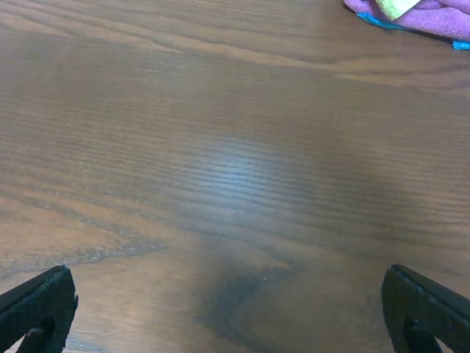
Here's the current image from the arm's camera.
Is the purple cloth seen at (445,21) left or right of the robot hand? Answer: Right, I think.
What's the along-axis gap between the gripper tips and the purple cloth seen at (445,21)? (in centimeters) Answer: Roughly 26.0 centimeters ahead of the tips.
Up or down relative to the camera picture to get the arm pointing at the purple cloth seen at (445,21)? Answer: The gripper should go up.
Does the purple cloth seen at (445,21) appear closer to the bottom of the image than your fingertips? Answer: No.
